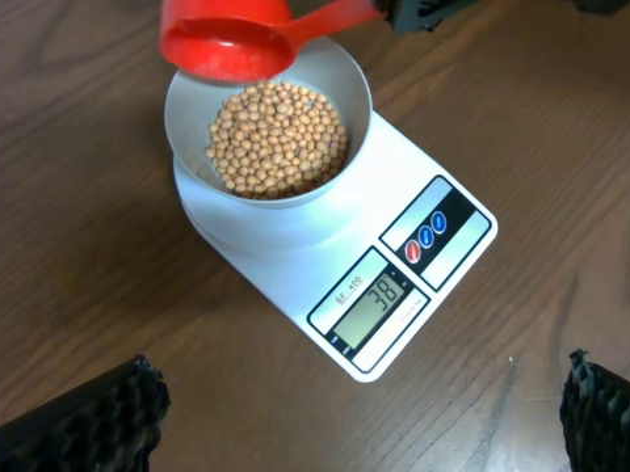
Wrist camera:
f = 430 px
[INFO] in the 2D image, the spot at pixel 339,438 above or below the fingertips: below
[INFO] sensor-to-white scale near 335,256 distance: 28.9 cm
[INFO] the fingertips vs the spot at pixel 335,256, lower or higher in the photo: lower
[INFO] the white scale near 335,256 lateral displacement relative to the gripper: 2.0 cm left
